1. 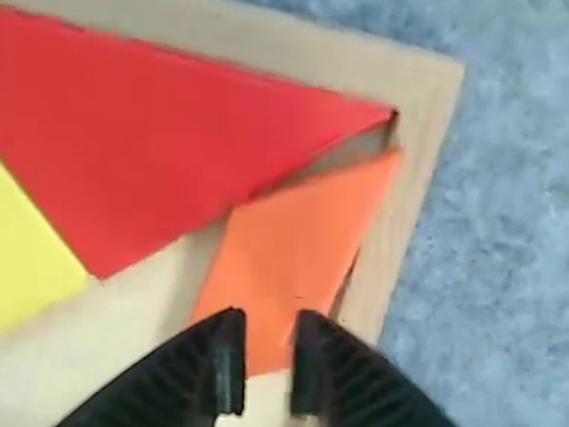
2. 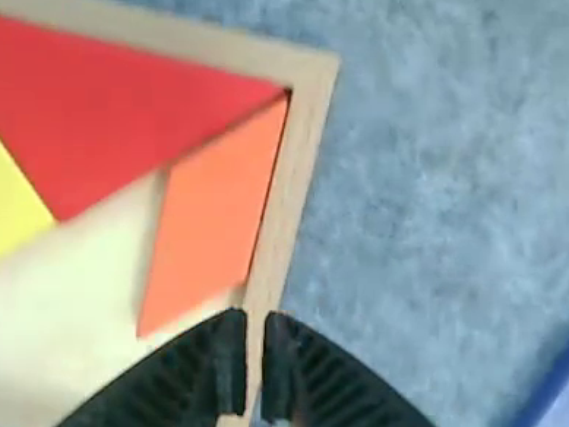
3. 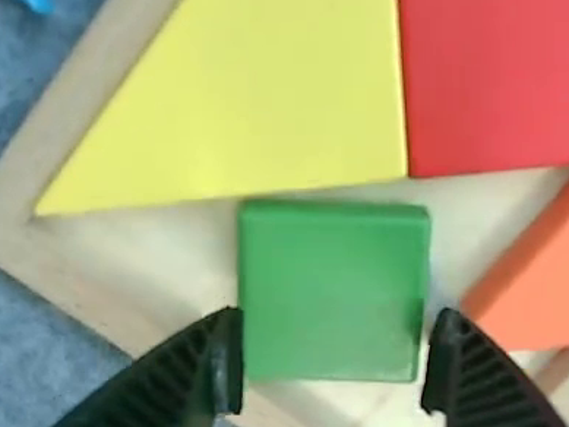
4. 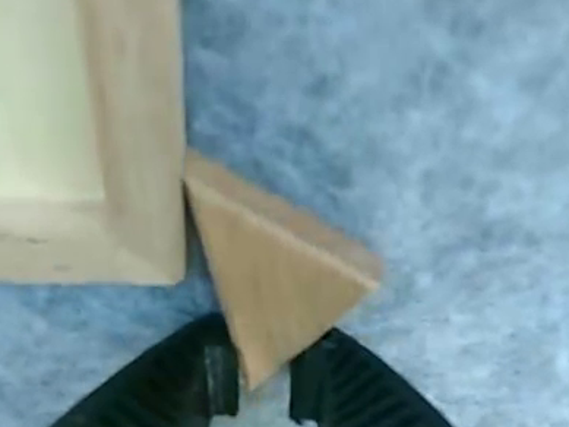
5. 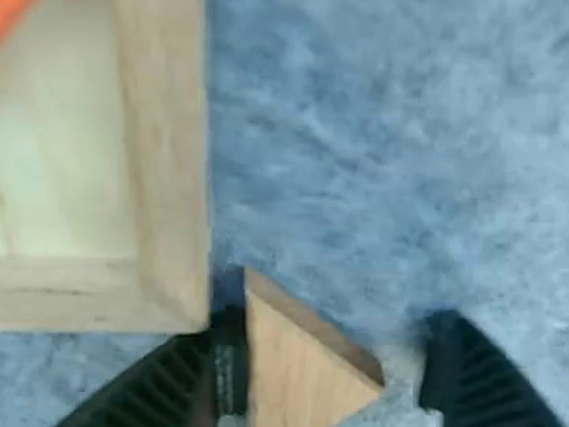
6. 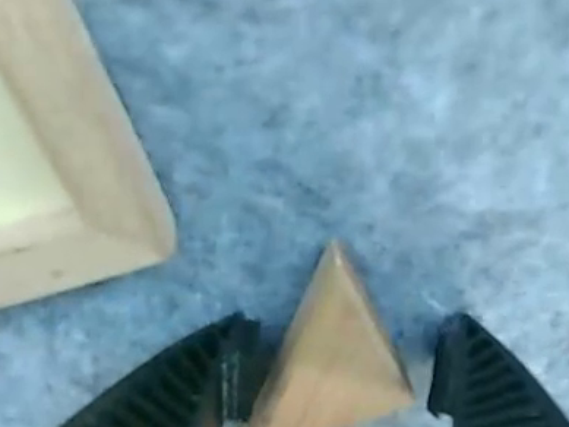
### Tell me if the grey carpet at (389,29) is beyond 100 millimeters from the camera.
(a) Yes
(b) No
b

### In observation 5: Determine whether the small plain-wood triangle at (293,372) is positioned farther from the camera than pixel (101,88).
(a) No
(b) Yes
b

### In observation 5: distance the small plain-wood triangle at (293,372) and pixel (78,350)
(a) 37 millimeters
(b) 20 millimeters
a

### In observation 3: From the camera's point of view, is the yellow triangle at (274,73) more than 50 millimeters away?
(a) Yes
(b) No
a

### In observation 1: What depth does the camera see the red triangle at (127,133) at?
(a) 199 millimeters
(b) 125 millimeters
b

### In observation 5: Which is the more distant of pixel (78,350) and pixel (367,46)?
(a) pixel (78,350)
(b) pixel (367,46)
a

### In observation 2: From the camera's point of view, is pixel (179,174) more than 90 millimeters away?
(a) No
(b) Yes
b

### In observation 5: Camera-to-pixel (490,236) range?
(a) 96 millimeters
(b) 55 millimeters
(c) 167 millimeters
a

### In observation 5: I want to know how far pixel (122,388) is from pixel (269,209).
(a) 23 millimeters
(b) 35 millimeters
b

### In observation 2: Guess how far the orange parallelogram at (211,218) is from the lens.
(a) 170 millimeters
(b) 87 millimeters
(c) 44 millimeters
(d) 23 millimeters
a

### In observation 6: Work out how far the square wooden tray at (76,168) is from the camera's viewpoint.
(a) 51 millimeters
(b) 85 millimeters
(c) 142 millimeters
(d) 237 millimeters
b

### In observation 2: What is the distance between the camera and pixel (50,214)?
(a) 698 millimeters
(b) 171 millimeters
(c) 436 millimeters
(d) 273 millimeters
b

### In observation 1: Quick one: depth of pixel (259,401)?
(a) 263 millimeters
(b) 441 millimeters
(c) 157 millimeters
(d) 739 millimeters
c

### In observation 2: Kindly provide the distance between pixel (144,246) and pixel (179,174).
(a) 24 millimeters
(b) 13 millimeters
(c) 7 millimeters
a

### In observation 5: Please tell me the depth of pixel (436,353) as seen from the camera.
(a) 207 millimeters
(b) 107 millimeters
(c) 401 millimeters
b

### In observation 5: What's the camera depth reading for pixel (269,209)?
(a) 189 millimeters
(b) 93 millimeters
b

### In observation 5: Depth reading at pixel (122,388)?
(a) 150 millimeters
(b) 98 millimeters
b

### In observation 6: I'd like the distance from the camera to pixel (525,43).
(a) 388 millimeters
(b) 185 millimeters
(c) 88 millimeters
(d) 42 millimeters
c

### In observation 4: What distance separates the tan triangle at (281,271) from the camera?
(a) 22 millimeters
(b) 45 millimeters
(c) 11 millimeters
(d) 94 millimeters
d

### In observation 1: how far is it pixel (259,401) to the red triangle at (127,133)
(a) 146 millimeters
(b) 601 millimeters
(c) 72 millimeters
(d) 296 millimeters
c

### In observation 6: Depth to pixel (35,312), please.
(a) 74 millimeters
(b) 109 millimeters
b

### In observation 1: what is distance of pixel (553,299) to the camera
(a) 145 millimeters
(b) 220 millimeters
a

